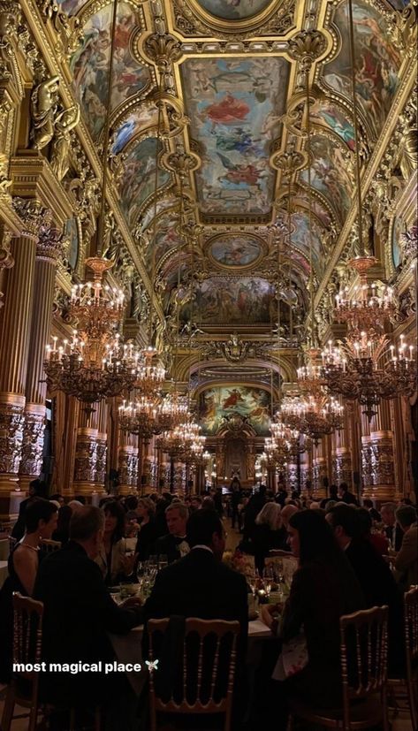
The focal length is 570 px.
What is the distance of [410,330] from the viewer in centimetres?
1217

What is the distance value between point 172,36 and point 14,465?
9.94m

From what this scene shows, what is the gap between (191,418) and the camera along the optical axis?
2602 centimetres

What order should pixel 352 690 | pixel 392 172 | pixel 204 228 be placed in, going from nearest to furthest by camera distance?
pixel 352 690 < pixel 392 172 < pixel 204 228

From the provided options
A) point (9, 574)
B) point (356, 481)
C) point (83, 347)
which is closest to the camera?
point (9, 574)

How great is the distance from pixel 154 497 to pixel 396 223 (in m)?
8.41

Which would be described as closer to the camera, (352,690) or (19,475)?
(352,690)

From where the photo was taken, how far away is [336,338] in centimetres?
1877

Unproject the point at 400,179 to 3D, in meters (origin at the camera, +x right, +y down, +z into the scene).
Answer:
(4.04, -3.91, 12.04)

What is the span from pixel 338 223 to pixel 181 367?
43.6 feet

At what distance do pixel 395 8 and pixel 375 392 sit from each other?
7.38 meters

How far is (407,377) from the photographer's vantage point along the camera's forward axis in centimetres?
835

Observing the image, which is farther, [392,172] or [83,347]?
[392,172]

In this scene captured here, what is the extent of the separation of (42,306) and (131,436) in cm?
933

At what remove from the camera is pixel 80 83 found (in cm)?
1243

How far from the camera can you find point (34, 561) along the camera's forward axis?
12.2ft

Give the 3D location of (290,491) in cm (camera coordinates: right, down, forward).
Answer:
(354, 551, 2492)

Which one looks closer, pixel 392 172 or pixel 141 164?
pixel 392 172

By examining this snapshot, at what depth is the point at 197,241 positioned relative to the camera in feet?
75.2

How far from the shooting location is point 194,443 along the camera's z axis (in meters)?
24.8

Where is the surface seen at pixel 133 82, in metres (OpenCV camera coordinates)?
(-1.84, -6.86, 13.88)

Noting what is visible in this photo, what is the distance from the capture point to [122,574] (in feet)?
16.0

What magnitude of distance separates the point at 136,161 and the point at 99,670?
15.6 meters
